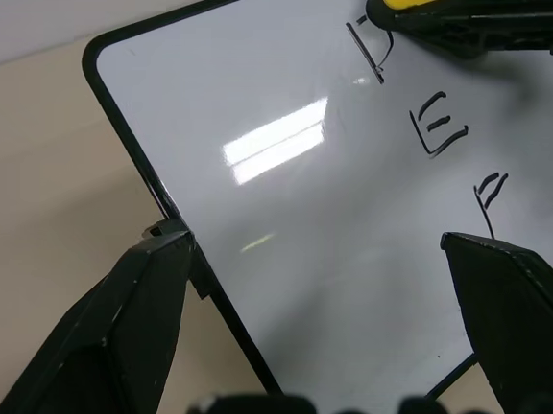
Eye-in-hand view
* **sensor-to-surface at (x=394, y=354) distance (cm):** 13.8
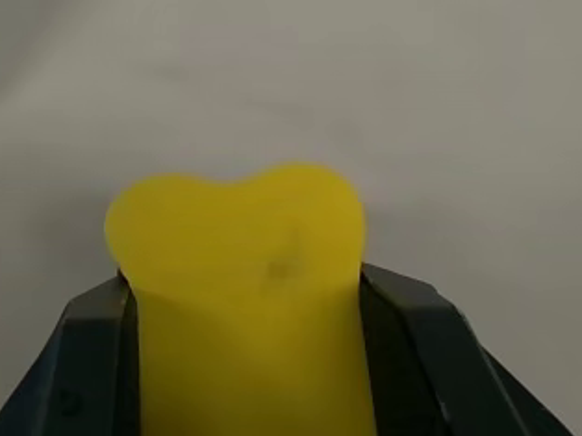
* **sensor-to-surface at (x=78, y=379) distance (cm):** 6.8
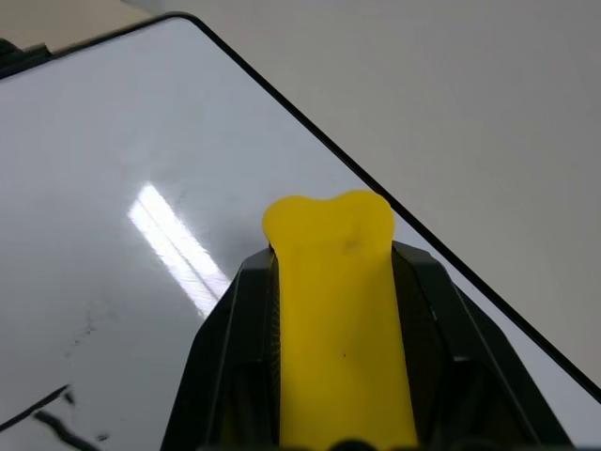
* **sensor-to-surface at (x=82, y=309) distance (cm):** 11.7
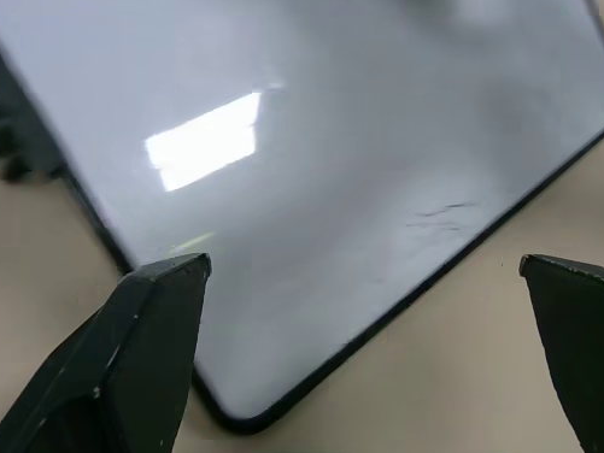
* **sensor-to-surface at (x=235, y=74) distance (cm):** 16.6
